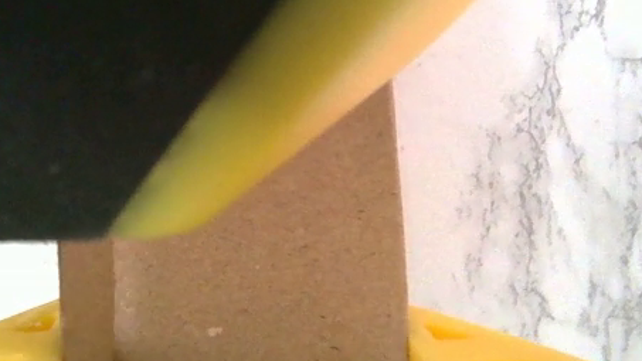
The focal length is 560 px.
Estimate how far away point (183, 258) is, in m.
0.07
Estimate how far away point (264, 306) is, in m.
0.07
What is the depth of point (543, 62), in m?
0.26
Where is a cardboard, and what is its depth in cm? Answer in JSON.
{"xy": [257, 336], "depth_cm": 7.3}
